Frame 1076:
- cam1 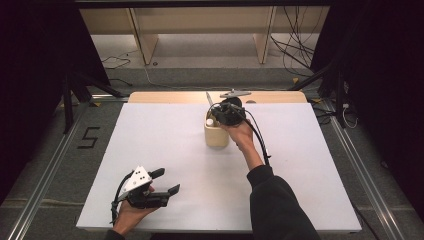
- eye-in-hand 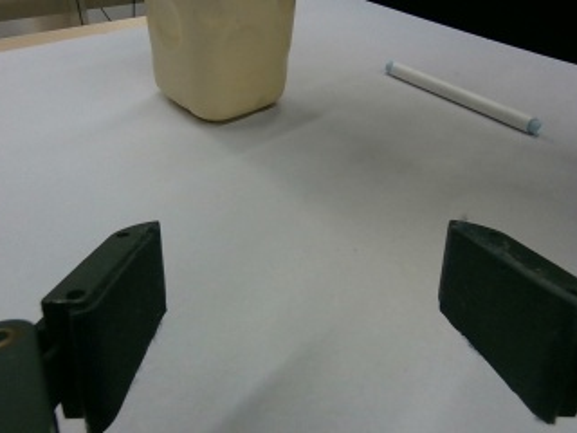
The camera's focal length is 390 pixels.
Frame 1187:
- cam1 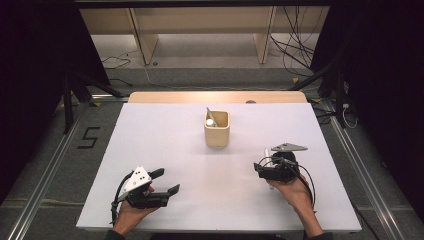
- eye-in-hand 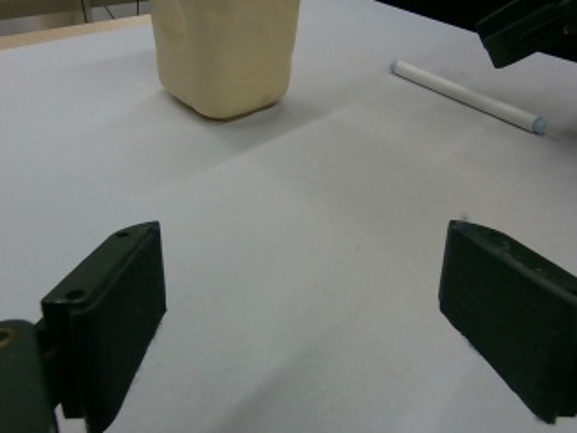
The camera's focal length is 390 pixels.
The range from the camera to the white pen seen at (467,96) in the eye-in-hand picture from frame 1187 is 350 millimetres.
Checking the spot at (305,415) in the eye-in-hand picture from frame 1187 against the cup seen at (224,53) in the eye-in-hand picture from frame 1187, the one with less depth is the spot at (305,415) in the eye-in-hand picture from frame 1187.
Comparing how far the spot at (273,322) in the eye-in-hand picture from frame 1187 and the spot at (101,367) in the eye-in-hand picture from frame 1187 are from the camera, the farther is the spot at (273,322) in the eye-in-hand picture from frame 1187.
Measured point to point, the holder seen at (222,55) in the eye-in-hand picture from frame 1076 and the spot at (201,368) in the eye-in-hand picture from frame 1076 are 185 millimetres apart.
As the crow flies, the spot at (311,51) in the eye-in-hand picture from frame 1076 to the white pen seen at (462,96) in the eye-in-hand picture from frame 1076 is 163 millimetres.
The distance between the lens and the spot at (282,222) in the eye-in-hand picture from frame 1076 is 215 millimetres.
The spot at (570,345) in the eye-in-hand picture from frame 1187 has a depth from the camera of 67 millimetres.
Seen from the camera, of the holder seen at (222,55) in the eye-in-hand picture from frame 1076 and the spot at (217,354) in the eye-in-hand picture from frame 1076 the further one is the holder seen at (222,55) in the eye-in-hand picture from frame 1076.
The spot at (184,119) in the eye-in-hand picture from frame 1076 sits 285 millimetres from the camera.
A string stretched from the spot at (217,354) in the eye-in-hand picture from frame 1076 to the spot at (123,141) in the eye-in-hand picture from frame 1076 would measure 168 millimetres.
